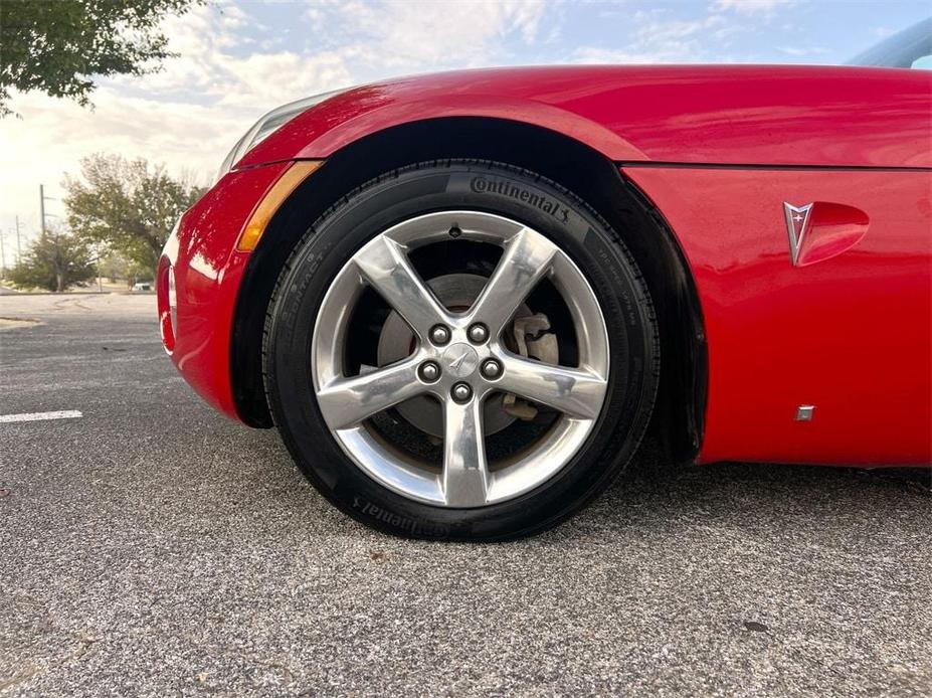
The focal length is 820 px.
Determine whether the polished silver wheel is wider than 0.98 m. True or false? false
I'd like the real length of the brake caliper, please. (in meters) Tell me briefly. close to 0.20 m
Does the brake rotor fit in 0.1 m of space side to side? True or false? false
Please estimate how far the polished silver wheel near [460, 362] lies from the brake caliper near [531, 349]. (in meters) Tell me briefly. About 0.19 m.
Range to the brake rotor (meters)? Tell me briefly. Approximately 1.52 m.
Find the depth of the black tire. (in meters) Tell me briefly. It's about 1.36 m away.
